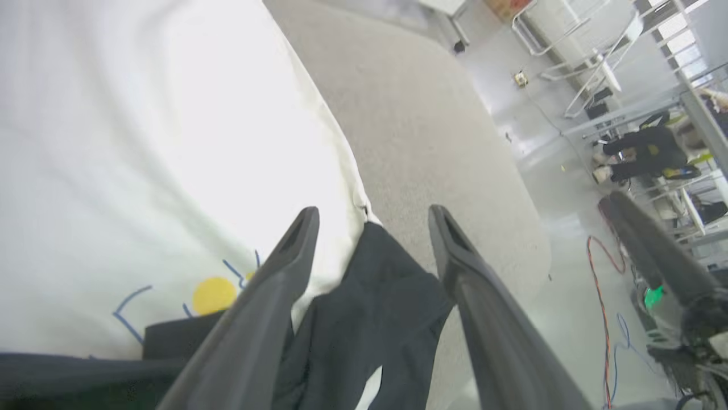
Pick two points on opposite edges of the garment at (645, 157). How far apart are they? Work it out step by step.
Real size ≈ 33.3 cm
Opposite edges: (639, 130), (649, 173)
Size in the image = sqrt((649 - 639)^2 + (173 - 130)^2) = 44 px
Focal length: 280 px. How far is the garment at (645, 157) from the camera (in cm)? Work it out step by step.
Distance from the camera = focal length * real size / size in the image = 280 * 33.3 / 44 = 211.9 cm
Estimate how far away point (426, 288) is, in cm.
24.4
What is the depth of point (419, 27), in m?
1.340
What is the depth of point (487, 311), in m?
0.065
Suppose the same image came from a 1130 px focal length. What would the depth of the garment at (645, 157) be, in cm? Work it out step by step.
Distance from the camera = focal length * real size / size in the image = 1130 * 33.3 / 44 = 855.2 cm
